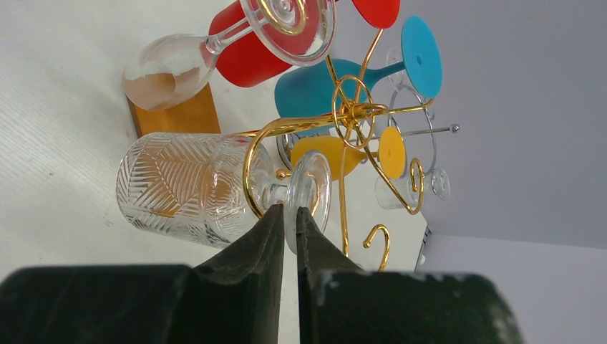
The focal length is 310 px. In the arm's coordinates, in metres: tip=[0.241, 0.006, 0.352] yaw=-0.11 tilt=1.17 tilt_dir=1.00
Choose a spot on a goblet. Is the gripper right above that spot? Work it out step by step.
Goblet: at (180, 193)
Going straight down, the gripper lands at: (100, 204)
Offset right in the picture ≈ -0.028 m, after correcting for the viewing angle (in raw pixels, the point is right of the landing spot)
Offset up in the picture ≈ 0.008 m
Picture right, in the arm's axes = (cos(yaw), sin(yaw)) = (cos(-0.11), sin(-0.11)) = (0.994, -0.110)
Picture up, in the arm's axes = (-sin(yaw), cos(yaw)) = (0.110, 0.994)
Move = offset right × picture right + offset up × picture up = -0.028 × (0.994, -0.110) + 0.008 × (0.110, 0.994) = (-0.027, 0.011) m
Target = tip + move = (0.241, 0.006) + (-0.027, 0.011) = (0.214, 0.017) m
Length of the move = √((-0.027)² + 0.011²) = 0.029 m
Lined up (within 0.02 m)? 0.029 ≥ 0.02, so no
